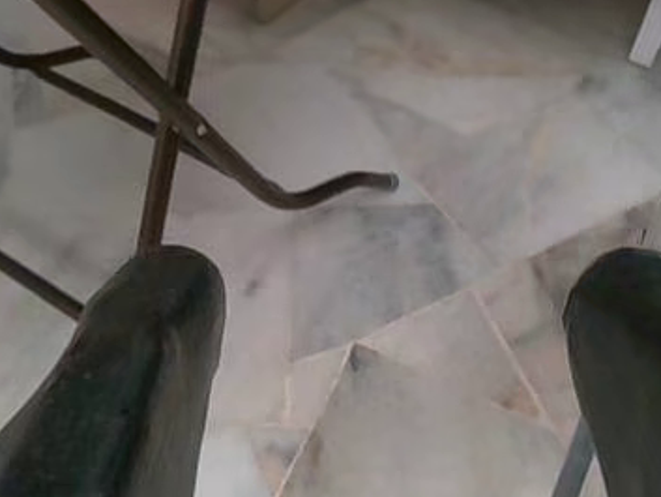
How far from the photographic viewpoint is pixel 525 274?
0.917 metres

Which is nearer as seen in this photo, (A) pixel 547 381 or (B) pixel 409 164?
(A) pixel 547 381

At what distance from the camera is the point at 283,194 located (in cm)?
77.3

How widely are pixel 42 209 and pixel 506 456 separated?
63.3cm

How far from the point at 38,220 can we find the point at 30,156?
11.3 cm

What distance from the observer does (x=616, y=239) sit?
95.5cm

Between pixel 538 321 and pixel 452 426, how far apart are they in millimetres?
174

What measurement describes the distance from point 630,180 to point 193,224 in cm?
58.1

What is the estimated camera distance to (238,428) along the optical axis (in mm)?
790

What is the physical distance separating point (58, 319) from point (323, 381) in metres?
0.312

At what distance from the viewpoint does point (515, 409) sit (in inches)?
31.88

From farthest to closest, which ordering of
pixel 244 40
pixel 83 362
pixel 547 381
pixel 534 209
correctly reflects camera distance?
pixel 244 40 → pixel 534 209 → pixel 547 381 → pixel 83 362

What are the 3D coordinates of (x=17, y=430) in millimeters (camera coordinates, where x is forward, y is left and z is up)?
(66, 27, -16)

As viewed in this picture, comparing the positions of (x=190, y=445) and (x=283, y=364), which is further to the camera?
(x=283, y=364)

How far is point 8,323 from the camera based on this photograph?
859mm

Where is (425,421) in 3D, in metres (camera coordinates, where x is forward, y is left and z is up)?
(0.799, -0.102, -0.185)

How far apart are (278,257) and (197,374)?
836mm

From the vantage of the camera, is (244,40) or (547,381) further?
(244,40)

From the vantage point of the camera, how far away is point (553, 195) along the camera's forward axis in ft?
3.259

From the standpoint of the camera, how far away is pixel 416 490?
75.4 centimetres

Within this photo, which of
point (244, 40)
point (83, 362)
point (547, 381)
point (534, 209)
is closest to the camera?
point (83, 362)

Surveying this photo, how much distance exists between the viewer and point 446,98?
1.100 m

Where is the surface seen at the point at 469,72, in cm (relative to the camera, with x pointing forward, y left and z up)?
(113.5, -20.8, 26.2)
